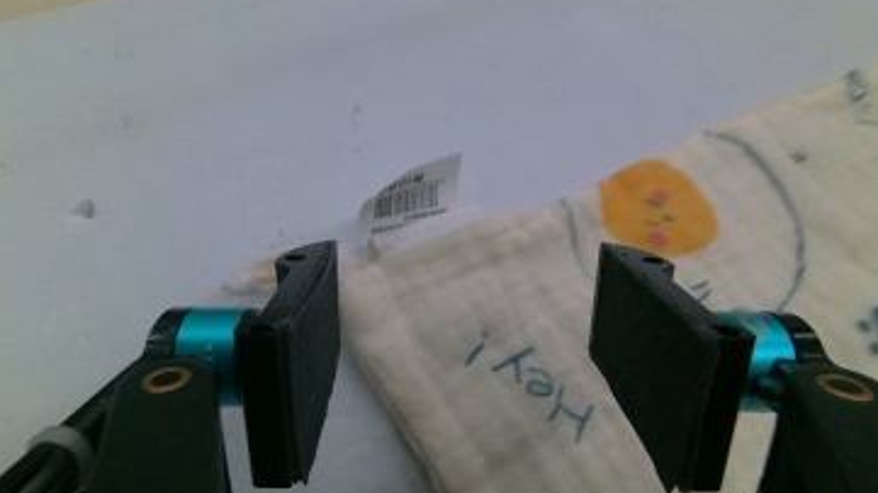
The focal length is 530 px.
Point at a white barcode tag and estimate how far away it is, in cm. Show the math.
Location: (417, 197)
Opposite edges: (360, 214), (456, 180)
Size in pixels = √((456 - 360)² + (214 - 180)²) = 102 px
Real size ≈ 3.1 cm
Depth = focal length × real size / size in pixels = 530 × 3.1 / 102 = 16.1 cm
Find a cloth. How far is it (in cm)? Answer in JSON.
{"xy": [781, 205], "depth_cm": 16.1}
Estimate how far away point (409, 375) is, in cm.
12.5
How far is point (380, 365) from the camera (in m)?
0.126
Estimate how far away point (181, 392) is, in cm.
6.4
